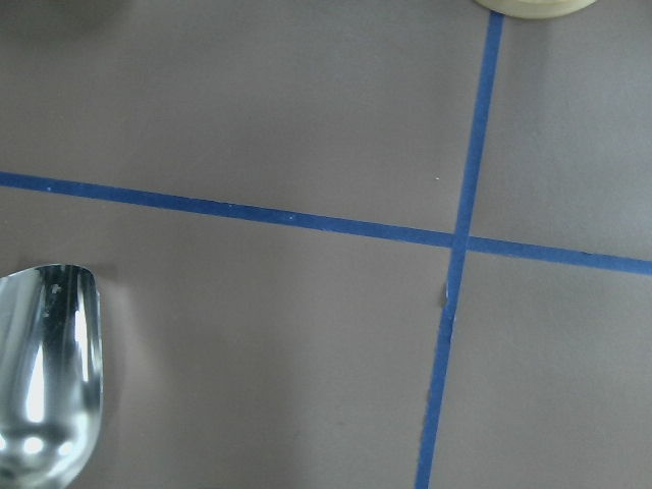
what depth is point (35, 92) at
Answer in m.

Approximately 0.325 metres.

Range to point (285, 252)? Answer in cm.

Approximately 33.0 centimetres.

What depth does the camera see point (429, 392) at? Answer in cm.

Approximately 33.4 centimetres.

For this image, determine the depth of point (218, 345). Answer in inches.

Approximately 13.1 inches.

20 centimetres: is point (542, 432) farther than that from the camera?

Yes.

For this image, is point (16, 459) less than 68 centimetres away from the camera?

Yes.

